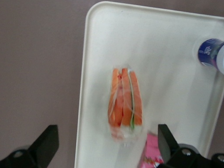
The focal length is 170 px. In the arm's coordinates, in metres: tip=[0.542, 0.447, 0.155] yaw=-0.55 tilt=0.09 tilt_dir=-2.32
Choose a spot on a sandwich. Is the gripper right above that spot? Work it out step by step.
Sandwich: pixel (125, 105)
Where the gripper would land: (115, 84)
Error right in the image ≈ 0.015 m
Error up in the image ≈ -0.012 m
Image right, in the arm's axes = (cos(yaw), sin(yaw)) = (cos(-0.55), sin(-0.55)) = (0.853, -0.523)
Image up, in the arm's axes = (-sin(yaw), cos(yaw)) = (0.523, 0.853)
Move = error right * image right + error up * image up = 0.015 * (0.853, -0.523) + (-0.012) * (0.523, 0.853) = (0.007, -0.018) m
Goal = tip + move = (0.542, 0.447) + (0.007, -0.018) = (0.549, 0.429) m
Distance to move = sqrt(0.007^2 + (-0.018)^2) = 0.019 m
Lined up (within 0.02 m)? 0.019 < 0.02, so yes
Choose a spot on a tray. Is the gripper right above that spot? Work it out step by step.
Tray: pixel (162, 41)
Where the gripper would land: (115, 84)
Error right in the image ≈ 0.081 m
Error up in the image ≈ 0.065 m
Image right, in the arm's axes = (cos(yaw), sin(yaw)) = (cos(-0.55), sin(-0.55)) = (0.853, -0.523)
Image up, in the arm's axes = (-sin(yaw), cos(yaw)) = (0.523, 0.853)
Move = error right * image right + error up * image up = 0.081 * (0.853, -0.523) + 0.065 * (0.523, 0.853) = (0.103, 0.013) m
Goal = tip + move = (0.542, 0.447) + (0.103, 0.013) = (0.645, 0.460) m
Distance to move = sqrt(0.103^2 + 0.013^2) = 0.104 m
Lined up (within 0.02 m)? 0.104 >= 0.02, so no
